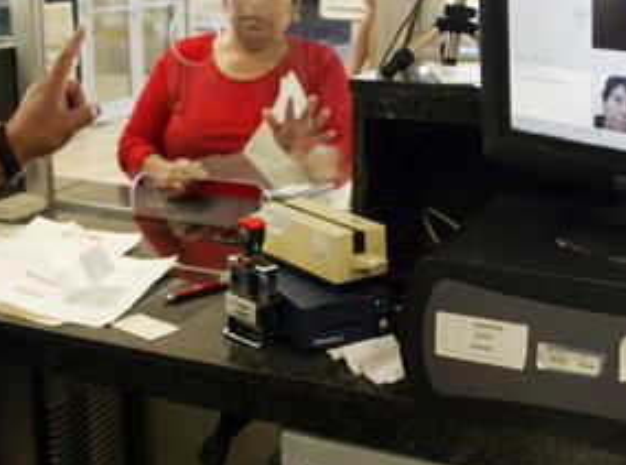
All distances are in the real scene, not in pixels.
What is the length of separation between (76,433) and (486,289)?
43.8 inches

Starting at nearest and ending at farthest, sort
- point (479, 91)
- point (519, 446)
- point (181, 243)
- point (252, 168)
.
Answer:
point (519, 446) < point (479, 91) < point (181, 243) < point (252, 168)

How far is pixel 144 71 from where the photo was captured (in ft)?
20.6

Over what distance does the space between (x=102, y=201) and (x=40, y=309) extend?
766mm

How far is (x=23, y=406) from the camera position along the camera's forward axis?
2.09 m

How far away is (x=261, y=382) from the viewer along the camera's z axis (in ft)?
4.12

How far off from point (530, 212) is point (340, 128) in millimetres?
919

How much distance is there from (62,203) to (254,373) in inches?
41.0

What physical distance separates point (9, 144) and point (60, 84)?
0.14 m

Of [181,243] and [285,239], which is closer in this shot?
[285,239]

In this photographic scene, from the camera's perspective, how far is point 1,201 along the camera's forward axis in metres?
2.05

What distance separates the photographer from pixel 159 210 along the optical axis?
6.62 feet

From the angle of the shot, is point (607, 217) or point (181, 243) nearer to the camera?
point (607, 217)

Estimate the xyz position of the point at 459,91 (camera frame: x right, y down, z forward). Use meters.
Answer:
(0.21, -0.20, 1.40)

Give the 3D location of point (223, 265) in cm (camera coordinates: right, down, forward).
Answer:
(-16, 6, 166)

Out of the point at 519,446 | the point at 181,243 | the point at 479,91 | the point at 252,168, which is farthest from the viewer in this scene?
the point at 252,168

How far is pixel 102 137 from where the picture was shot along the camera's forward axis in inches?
163

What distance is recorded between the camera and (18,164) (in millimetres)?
1478

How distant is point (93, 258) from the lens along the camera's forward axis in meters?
1.63

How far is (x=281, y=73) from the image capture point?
90.5 inches

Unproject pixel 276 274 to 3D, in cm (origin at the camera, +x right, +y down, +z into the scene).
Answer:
(-5, 6, 137)

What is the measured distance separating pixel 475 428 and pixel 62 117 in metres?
0.80

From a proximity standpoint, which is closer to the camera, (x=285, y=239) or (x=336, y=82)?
(x=285, y=239)
